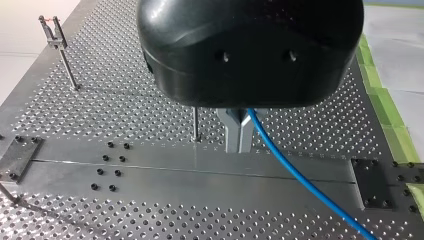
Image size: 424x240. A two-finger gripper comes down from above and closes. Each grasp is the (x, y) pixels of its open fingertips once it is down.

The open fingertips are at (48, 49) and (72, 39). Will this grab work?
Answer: No

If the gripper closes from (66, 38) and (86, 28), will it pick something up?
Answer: No

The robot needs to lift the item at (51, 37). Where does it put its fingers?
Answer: [[40, 37], [63, 26]]

